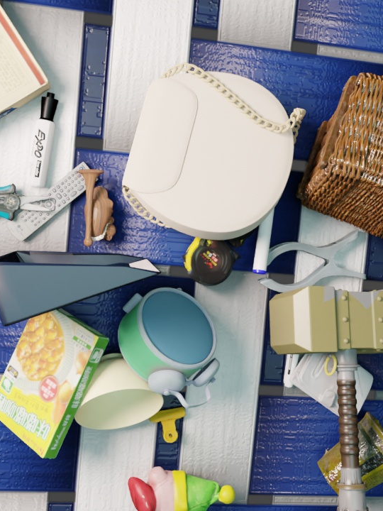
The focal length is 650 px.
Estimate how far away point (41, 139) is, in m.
0.86
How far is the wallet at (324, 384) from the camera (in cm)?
95.3
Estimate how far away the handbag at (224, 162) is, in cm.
85.0
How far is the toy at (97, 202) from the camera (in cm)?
87.5
